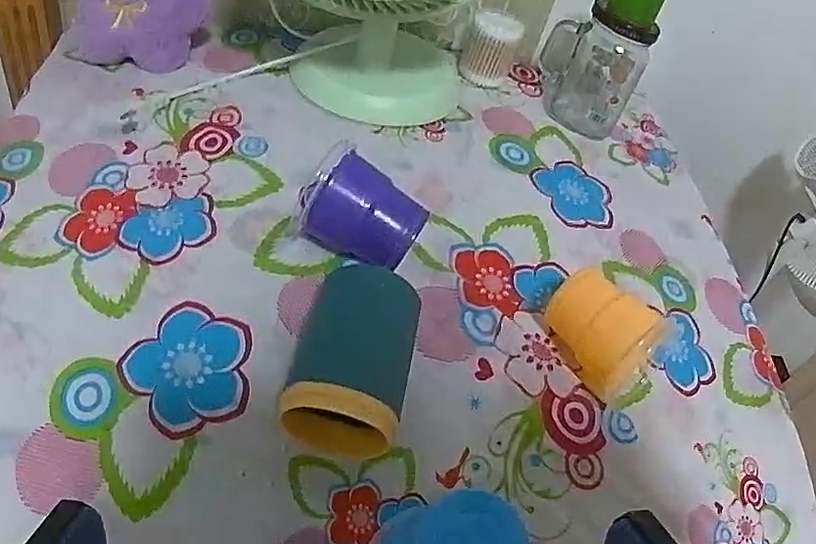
Suppose the image is a map with north at the top. Is the purple cup located at [357, 213] north of the orange cup located at [602, 324]? -> Yes.
If a vertical line swept across the image from left to right, which would it hit last: the orange cup located at [602, 324] or the purple cup located at [357, 213]? -> The orange cup.
An arrow in the image starts at the orange cup located at [602, 324] and ends at the purple cup located at [357, 213]. Ignoring vertical movement, which way does it point, left or right? -> Left.
